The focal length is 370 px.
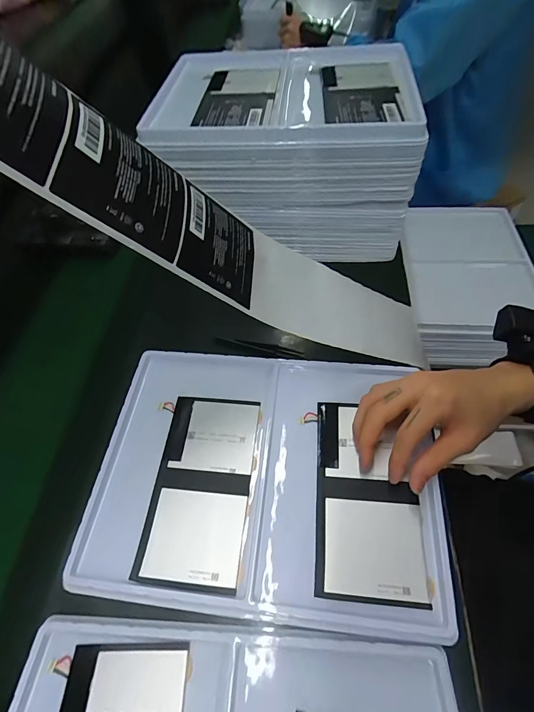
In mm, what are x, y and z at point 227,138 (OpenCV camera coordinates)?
(-43, -239, 403)

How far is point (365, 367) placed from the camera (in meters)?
0.408

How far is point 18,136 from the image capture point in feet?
0.577

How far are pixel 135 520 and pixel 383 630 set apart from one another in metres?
0.227

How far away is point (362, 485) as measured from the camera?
34.3cm

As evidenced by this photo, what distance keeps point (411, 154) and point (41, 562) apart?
0.646 meters

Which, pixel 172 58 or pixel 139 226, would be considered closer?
pixel 139 226

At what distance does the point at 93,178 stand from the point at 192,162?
25.9 centimetres

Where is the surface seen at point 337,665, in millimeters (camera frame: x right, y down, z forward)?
(54, 234, 279)

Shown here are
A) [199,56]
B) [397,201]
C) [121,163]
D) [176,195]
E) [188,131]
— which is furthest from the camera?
[199,56]

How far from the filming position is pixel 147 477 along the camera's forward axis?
35.7 cm

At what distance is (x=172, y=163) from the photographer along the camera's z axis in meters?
0.436

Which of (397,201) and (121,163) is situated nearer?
(121,163)

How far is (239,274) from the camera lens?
0.995 feet

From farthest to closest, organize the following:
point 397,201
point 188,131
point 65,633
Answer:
point 397,201 → point 188,131 → point 65,633

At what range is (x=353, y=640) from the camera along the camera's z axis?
28.6 centimetres

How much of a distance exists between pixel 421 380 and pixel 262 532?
196 mm

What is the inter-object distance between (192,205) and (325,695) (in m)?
0.372

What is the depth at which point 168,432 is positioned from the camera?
38.5 cm

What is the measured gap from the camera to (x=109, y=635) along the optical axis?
297 millimetres

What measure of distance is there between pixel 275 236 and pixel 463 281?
1.379ft

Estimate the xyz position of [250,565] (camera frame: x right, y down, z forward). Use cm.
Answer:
(-1.4, 17.9, 31.4)

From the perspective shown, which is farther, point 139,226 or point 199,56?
point 199,56
